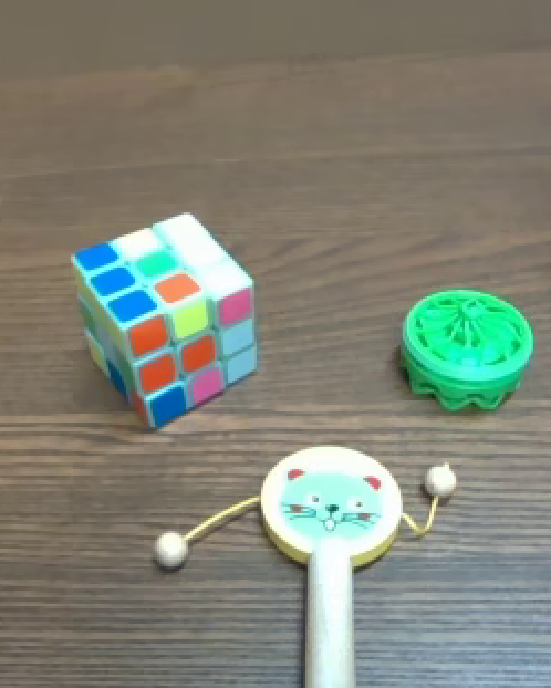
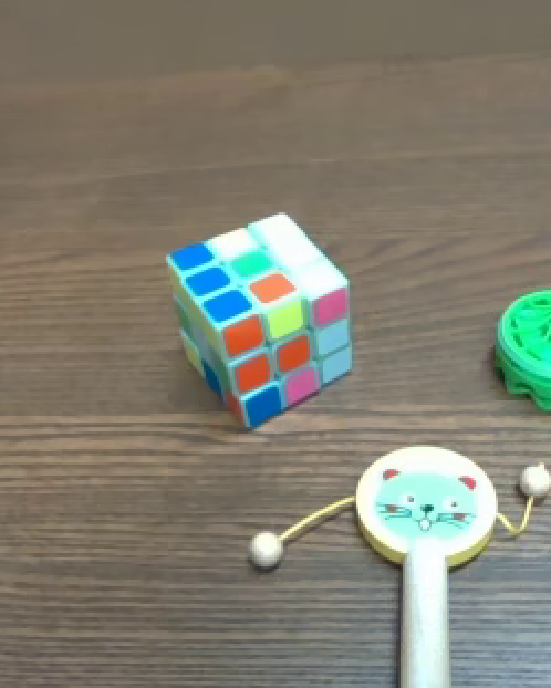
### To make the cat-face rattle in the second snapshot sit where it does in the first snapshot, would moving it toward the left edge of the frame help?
yes

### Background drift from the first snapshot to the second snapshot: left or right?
right

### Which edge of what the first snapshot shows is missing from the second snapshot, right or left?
right

